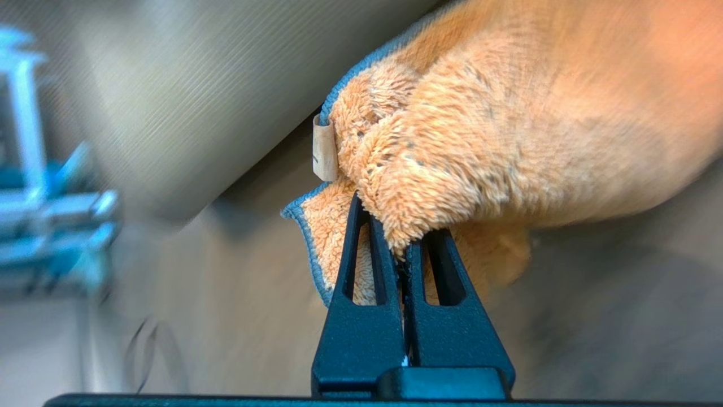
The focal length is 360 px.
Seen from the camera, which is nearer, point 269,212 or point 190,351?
point 269,212

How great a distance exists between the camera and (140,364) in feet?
3.165

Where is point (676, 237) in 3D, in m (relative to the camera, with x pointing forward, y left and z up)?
(0.153, -0.134, -0.014)

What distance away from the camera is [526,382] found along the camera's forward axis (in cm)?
20.9

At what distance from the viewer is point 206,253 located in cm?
54.4

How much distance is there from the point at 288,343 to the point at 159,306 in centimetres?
52.6

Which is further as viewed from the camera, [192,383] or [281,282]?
[192,383]

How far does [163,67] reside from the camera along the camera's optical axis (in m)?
0.232

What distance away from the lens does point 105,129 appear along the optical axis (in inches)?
11.21

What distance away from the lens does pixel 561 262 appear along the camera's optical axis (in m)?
0.187

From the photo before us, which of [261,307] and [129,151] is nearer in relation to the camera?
[129,151]

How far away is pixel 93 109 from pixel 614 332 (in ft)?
1.222

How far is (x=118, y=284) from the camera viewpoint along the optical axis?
110.4 centimetres

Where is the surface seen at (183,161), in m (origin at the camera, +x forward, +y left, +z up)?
(0.285, 0.140, 0.033)

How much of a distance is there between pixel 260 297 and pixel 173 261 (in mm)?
334

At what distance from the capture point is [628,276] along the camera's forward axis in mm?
167

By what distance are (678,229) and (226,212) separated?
1.467ft
